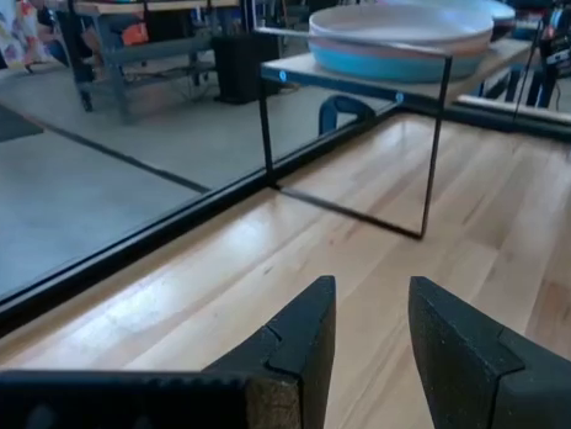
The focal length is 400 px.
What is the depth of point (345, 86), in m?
0.363
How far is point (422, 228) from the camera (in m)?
0.402
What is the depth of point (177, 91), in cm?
379.5
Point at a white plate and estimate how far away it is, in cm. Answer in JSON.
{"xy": [405, 24], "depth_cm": 46.0}
